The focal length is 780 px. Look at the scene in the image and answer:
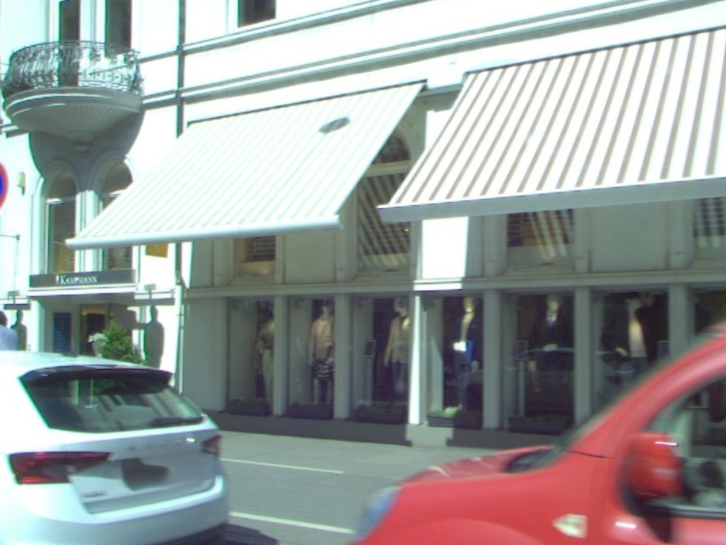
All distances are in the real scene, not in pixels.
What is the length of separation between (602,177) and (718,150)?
104 cm

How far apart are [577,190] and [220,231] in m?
4.42

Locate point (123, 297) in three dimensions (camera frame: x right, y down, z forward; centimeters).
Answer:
(-458, 47, 1494)

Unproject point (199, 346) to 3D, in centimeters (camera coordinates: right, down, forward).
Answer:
(-276, 121, 1312)

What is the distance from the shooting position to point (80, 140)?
575 inches

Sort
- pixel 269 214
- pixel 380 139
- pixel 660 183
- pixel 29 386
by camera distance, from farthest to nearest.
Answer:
pixel 380 139, pixel 269 214, pixel 660 183, pixel 29 386

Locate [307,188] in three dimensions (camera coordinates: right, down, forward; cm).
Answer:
(-69, -100, 976)

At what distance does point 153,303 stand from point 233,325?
1.59 metres

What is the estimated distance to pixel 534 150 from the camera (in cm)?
854

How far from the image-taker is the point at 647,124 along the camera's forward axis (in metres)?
8.14

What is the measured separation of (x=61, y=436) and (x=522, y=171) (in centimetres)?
561

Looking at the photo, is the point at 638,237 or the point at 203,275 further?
the point at 203,275

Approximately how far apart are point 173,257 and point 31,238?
3827 mm

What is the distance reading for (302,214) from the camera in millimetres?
9172

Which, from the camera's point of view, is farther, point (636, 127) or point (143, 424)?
point (636, 127)

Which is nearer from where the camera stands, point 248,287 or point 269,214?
point 269,214

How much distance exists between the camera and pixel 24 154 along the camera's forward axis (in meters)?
15.7

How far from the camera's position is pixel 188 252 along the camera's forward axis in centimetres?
1335

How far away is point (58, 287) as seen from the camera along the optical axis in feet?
48.3

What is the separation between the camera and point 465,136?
30.7ft

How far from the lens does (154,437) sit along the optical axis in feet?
14.4

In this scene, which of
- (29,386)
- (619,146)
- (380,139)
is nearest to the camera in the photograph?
(29,386)

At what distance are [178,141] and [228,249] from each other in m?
1.87
